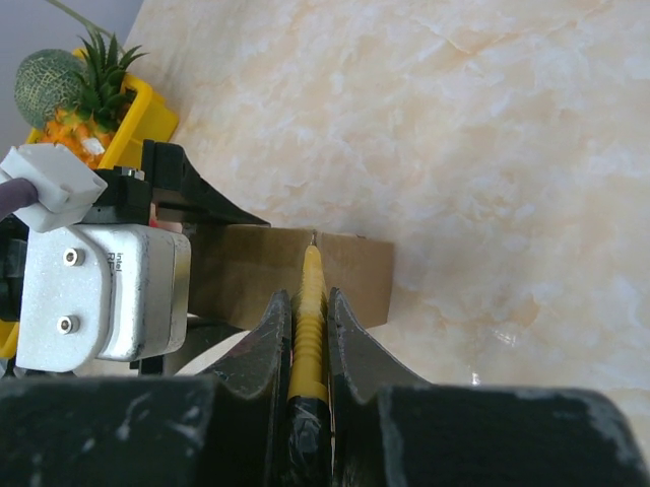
Operator: Depth to the surface at (x=386, y=306), please. Report lengths in mm. Answer in JSON.
Robot: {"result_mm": 289}
Operator: How far does the surface at (x=0, y=142) lie from the point of view of this shot? Report lengths in mm. Answer in JSON.
Robot: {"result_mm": 600}
Operator: Based on this photo, what's the distance between the surface at (x=386, y=306) and the surface at (x=322, y=111)? Report lengths in mm. Answer in JSON.
Robot: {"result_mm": 198}
Operator: From the camera, how far is the surface at (x=633, y=153)? Report lengths in mm. Answer in JSON.
Robot: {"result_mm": 235}
